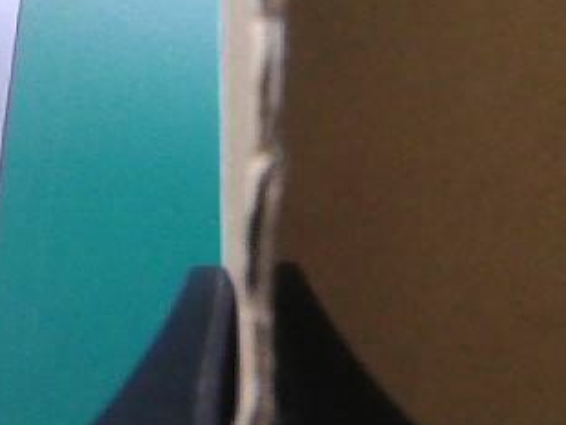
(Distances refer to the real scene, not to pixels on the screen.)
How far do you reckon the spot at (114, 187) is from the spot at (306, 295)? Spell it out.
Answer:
Three hundred ninety-six millimetres.
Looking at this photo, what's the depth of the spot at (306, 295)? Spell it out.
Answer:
One hundred eight millimetres.
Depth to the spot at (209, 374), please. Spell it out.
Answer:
Ninety-one millimetres.
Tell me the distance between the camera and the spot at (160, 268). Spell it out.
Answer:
Four hundred seventy-seven millimetres.
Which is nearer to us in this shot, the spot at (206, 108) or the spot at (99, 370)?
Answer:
The spot at (206, 108).
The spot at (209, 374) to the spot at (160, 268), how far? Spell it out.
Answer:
Three hundred ninety millimetres.
